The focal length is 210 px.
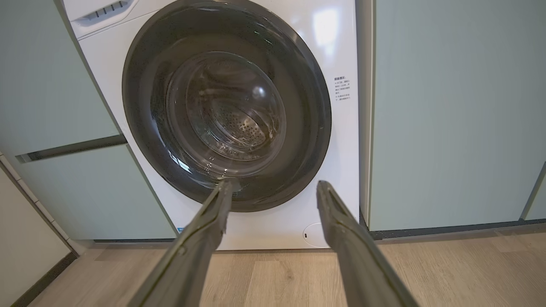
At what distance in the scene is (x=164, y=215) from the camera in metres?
0.725

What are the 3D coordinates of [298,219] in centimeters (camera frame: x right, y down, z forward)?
(8.0, 19.9, 62.2)

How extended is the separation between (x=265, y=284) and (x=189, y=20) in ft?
2.323

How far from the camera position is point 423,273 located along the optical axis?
0.564 metres

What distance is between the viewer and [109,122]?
568 millimetres

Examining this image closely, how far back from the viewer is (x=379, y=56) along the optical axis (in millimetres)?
424

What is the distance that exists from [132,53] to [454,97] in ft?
2.286

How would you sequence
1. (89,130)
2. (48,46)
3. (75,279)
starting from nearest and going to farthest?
(48,46)
(89,130)
(75,279)

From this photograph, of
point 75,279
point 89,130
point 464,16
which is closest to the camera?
point 464,16

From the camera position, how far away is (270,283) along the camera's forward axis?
631mm

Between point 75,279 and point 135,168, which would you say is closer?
point 135,168

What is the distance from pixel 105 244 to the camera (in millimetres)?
980

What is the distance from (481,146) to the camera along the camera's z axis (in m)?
0.480

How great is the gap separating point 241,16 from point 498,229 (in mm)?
948

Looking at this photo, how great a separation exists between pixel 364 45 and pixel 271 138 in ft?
0.925

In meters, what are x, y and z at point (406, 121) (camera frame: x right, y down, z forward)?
(0.306, -0.069, 0.473)

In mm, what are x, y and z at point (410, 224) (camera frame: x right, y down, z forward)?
(404, 210, 602)

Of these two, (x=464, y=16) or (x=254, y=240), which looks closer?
(x=464, y=16)

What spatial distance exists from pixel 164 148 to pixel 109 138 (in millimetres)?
187

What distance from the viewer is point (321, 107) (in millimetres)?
427

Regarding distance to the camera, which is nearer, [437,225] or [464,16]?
[464,16]

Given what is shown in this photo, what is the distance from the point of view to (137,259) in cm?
85.0

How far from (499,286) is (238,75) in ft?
2.724
